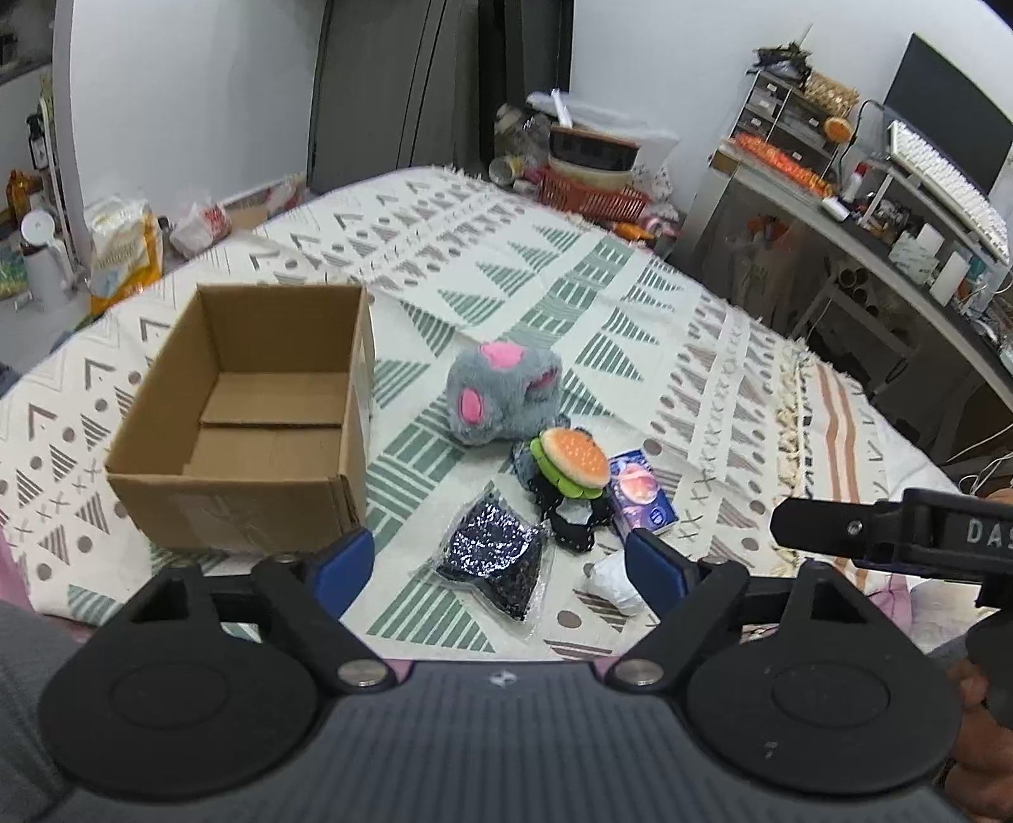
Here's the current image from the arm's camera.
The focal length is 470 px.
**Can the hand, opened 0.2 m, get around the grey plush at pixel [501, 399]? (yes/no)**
yes

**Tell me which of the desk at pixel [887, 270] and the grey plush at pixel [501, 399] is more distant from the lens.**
Looks like the desk.

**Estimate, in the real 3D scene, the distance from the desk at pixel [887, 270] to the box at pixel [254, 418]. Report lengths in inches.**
~34.0 in

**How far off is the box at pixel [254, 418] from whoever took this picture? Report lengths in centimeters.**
Looks like 36.0 cm.

